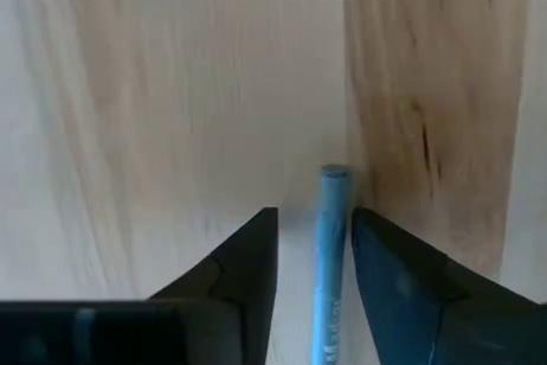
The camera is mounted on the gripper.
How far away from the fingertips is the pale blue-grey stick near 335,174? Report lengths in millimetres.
17
